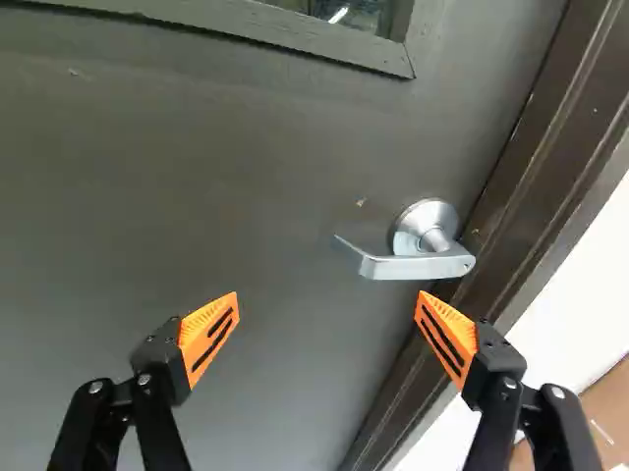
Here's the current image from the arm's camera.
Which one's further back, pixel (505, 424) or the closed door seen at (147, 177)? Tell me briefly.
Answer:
The closed door seen at (147, 177) is the farther one.
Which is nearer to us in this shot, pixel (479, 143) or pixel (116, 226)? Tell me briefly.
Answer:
Pixel (116, 226).
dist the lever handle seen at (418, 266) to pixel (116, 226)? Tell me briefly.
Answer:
They're about 0.270 metres apart.
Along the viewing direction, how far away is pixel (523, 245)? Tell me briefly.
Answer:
Looks like 0.249 metres.
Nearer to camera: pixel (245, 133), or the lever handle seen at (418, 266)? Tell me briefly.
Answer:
Pixel (245, 133) is closest.
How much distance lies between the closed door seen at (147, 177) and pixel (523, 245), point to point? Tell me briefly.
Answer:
The distance is about 0.366 metres.
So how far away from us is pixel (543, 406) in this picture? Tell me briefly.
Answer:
Roughly 0.098 metres.
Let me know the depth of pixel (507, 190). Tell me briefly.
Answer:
About 0.256 metres from the camera.
